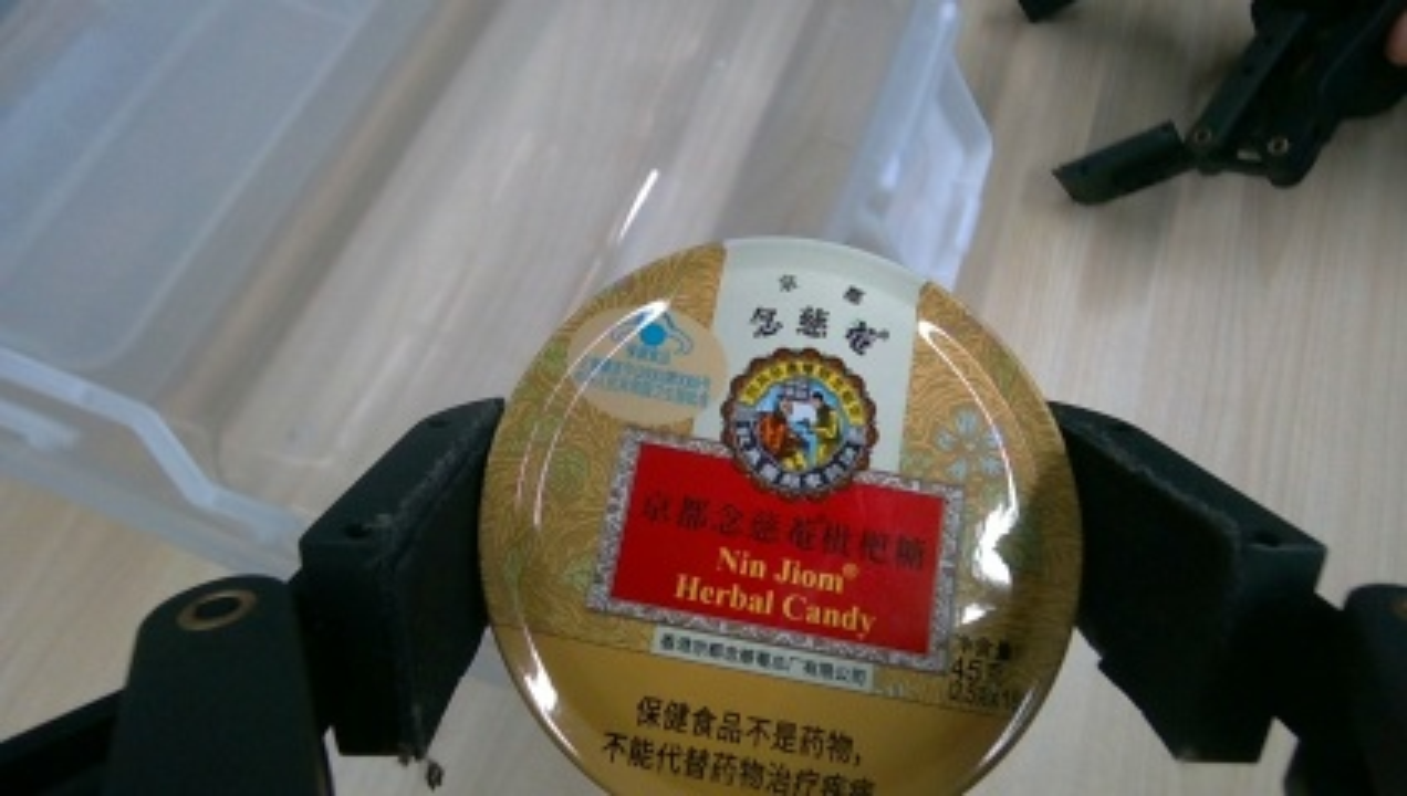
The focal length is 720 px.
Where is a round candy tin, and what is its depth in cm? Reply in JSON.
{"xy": [778, 532], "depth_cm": 7.9}
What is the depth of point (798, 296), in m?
0.084
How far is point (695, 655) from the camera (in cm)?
7.8
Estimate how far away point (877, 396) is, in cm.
8.2
